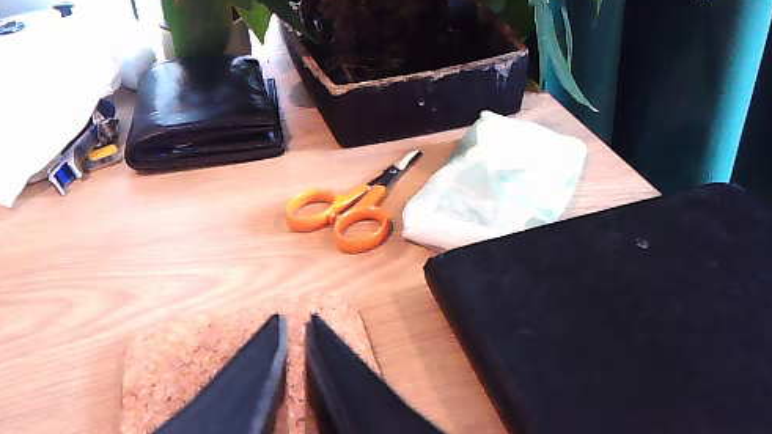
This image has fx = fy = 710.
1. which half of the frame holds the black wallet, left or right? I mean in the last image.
left
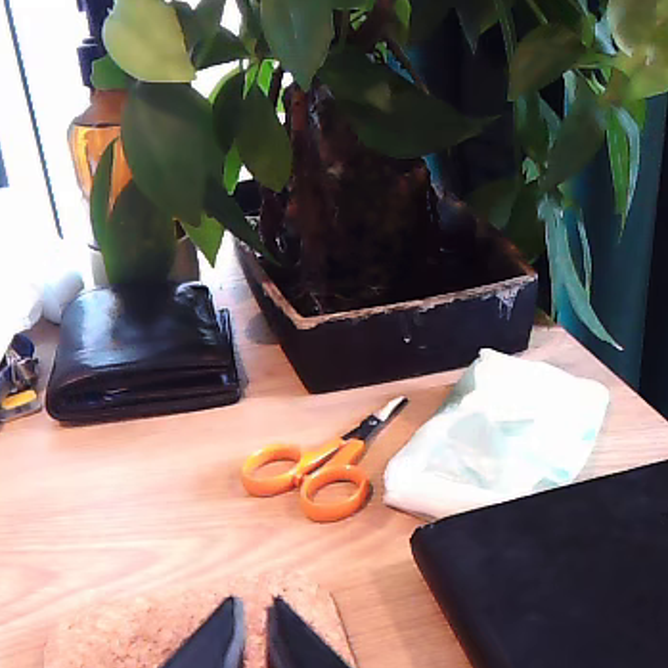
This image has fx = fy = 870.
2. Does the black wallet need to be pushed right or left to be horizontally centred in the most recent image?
right
